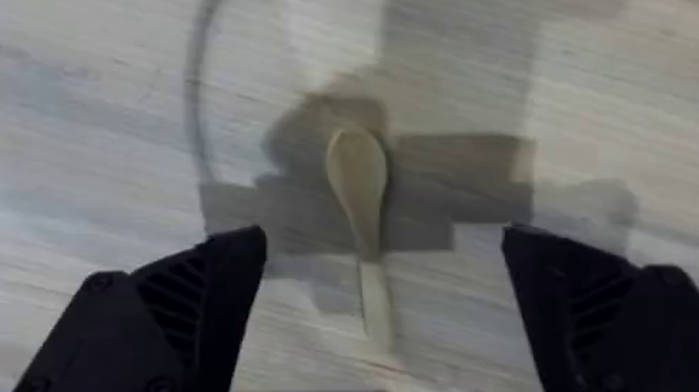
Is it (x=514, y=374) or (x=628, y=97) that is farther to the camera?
(x=514, y=374)

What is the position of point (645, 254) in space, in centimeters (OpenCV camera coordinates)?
(13.3, 2.6, 22.8)

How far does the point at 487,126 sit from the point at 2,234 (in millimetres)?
221

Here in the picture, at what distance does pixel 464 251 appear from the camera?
234mm

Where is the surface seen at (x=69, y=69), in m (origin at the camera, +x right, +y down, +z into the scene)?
(-0.110, -0.050, 0.212)

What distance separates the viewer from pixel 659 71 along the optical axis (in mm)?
196

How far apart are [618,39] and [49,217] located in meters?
0.250

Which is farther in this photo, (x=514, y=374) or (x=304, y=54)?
(x=514, y=374)

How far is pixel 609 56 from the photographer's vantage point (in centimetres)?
19.5

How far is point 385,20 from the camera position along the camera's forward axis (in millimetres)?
196

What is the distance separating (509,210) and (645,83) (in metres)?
0.073

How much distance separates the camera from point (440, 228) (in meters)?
0.230

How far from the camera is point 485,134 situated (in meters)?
0.211

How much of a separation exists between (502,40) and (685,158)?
9.3cm

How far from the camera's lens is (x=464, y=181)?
22.0 cm

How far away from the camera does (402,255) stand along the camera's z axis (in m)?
0.237

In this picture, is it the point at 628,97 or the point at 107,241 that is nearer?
the point at 628,97

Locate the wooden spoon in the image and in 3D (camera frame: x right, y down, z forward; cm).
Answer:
[361, 210], at (0.5, 0.6, 22.6)
